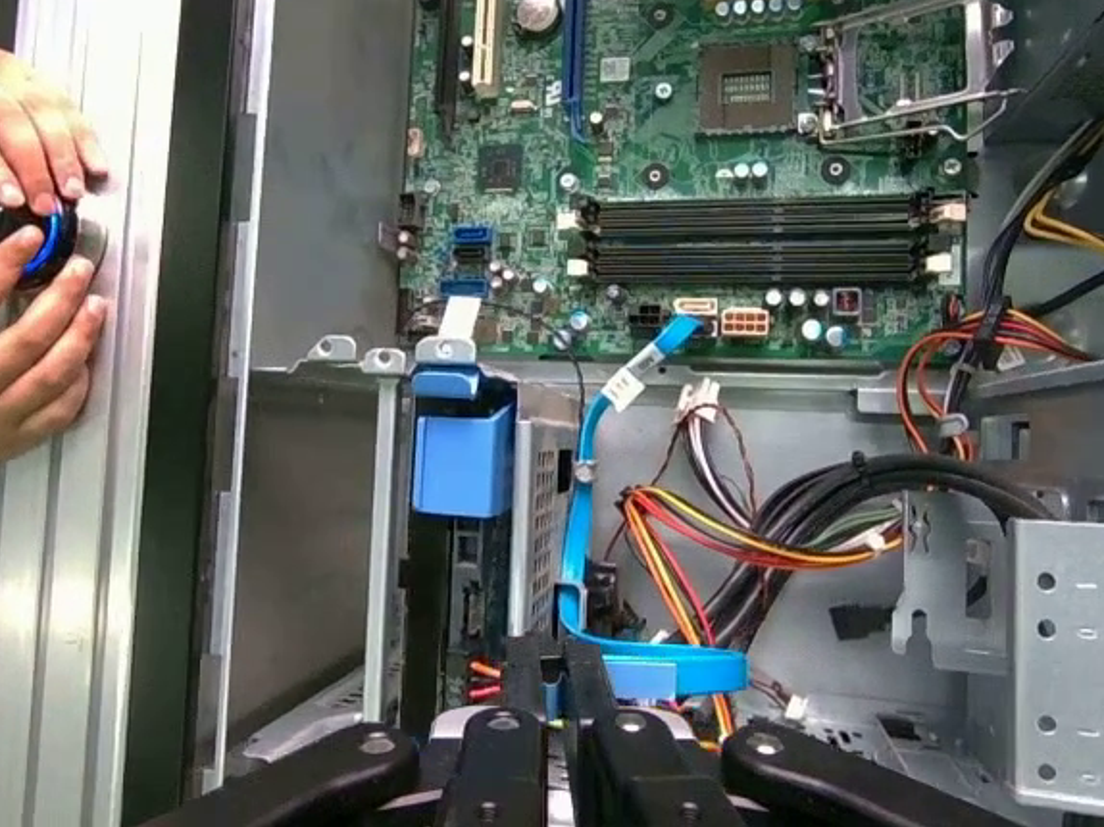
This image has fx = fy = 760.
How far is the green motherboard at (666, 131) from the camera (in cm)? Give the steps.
Physical size ~ 23.4 cm
Edges: (411, 130), (951, 134)
Size in the image = sqrt((951 - 411)**2 + (134 - 130)**2) = 540 px
Distance = focal length * physical size / size in the image = 760 * 23.4 / 540 = 32.9 cm
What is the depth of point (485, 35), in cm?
35.1
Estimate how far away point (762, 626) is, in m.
0.326
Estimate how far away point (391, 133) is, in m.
0.361
